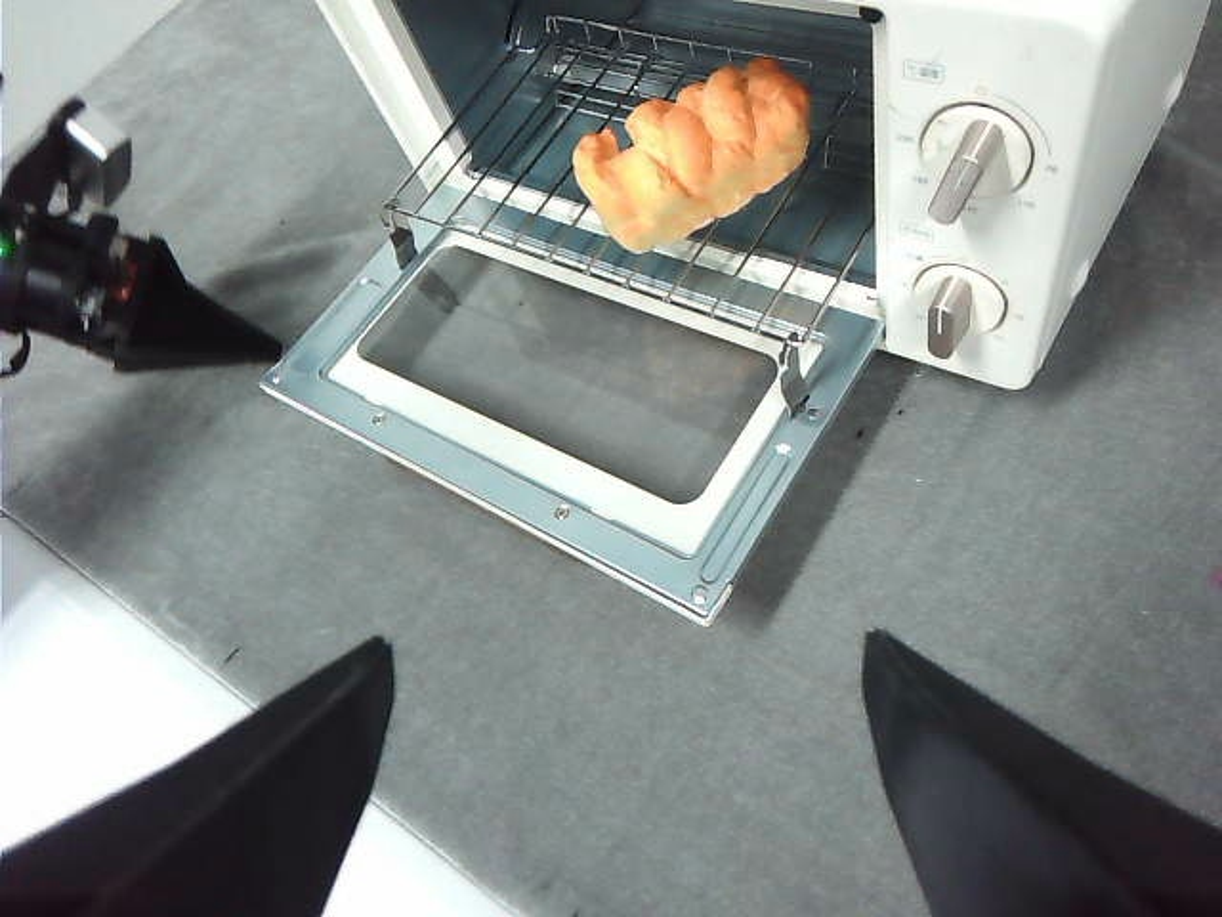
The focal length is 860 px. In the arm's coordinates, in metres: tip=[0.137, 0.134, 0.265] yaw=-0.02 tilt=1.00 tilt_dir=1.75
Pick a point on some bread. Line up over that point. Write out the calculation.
Bread: pixel (715, 148)
Where the gripper would land: (821, 901)
Gap right in the image ≈ 0.000 m
Gap up in the image ≈ 0.275 m
Image right, in the arm's axes = (cos(yaw), sin(yaw)) = (cos(-0.02), sin(-0.02)) = (1.000, -0.020)
Image up, in the arm's axes = (-sin(yaw), cos(yaw)) = (0.020, 1.000)
Move = gap right × image right + gap up × image up = 0.000 × (1.000, -0.020) + 0.275 × (0.020, 1.000) = (0.006, 0.275) m
Target = tip + move = (0.137, 0.134) + (0.006, 0.275) = (0.143, 0.409) m
Length of the move = √(0.006² + 0.275²) = 0.275 m
Lined up to begin with (within 0.02 m)? 0.275 ≥ 0.02, so no
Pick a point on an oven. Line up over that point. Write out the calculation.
Oven: pixel (625, 402)
Where the gripper would land: (821, 901)
Gap right in the image ≈ -0.074 m
Gap up in the image ≈ 0.239 m
Image right, in the arm's axes = (cos(yaw), sin(yaw)) = (cos(-0.02), sin(-0.02)) = (1.000, -0.020)
Image up, in the arm's axes = (-sin(yaw), cos(yaw)) = (0.020, 1.000)
Move = gap right × image right + gap up × image up = -0.074 × (1.000, -0.020) + 0.239 × (0.020, 1.000) = (-0.069, 0.240) m
Target = tip + move = (0.137, 0.134) + (-0.069, 0.240) = (0.068, 0.374) m
Length of the move = √((-0.069)² + 0.240²) = 0.250 m
Lined up to begin with (within 0.02 m)? 0.250 ≥ 0.02, so no
